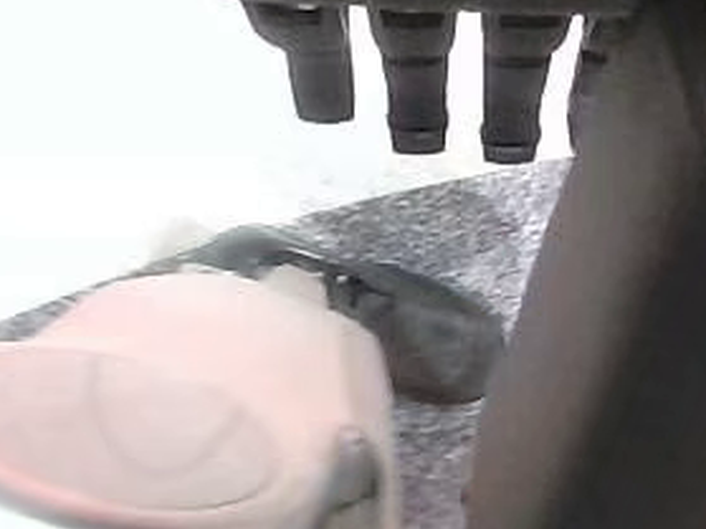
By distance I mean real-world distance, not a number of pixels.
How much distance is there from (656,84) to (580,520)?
41mm

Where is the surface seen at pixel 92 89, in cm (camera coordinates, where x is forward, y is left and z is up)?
(49.5, 16.0, 11.0)

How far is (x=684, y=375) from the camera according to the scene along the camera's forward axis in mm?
61

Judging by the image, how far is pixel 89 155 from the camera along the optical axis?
1.626 feet

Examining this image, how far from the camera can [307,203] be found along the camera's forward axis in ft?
1.622

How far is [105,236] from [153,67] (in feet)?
0.360

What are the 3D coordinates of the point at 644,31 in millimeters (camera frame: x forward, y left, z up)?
(62, -25, 20)

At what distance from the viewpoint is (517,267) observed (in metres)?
0.494

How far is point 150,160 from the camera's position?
1.625 feet

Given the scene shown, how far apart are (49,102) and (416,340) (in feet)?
0.884

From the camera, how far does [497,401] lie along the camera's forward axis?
9.5cm

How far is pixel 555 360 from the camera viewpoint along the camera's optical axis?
0.075 metres

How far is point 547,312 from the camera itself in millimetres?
80

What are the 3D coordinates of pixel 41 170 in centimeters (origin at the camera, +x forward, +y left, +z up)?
(49.6, 18.8, 5.9)

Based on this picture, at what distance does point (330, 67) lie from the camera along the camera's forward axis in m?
0.164

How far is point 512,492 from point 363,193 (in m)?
0.416
